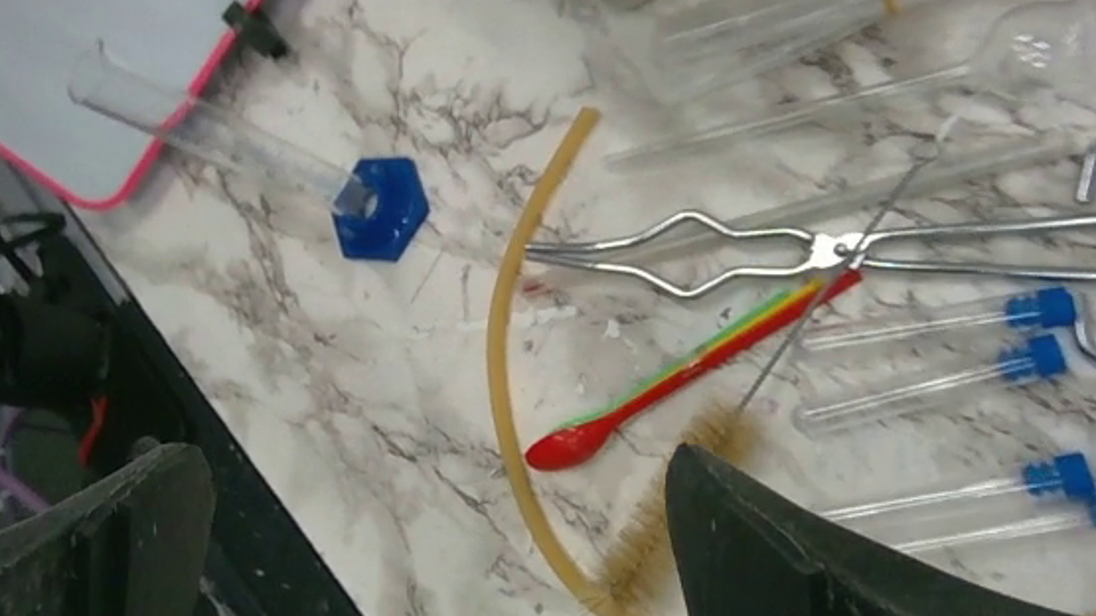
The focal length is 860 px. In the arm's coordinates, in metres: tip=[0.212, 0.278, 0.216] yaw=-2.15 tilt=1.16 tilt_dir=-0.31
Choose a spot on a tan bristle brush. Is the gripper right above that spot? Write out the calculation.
Tan bristle brush: at (636, 565)
Going straight down, the gripper lands at: (732, 501)
Error right in the picture ≈ -0.038 m
Error up in the picture ≈ -0.024 m
Picture right, in the arm's axes = (cos(yaw), sin(yaw)) = (cos(-2.15), sin(-2.15)) = (-0.547, -0.837)
Picture up, in the arm's axes = (-sin(yaw), cos(yaw)) = (0.837, -0.547)
Move = error right × picture right + error up × picture up = -0.038 × (-0.547, -0.837) + (-0.024) × (0.837, -0.547) = (0.001, 0.045) m
Target = tip + move = (0.212, 0.278) + (0.001, 0.045) = (0.213, 0.323) m
Distance to move = √(0.001² + 0.045²) = 0.045 m
Lined up (within 0.02 m)? 0.045 ≥ 0.02, so no
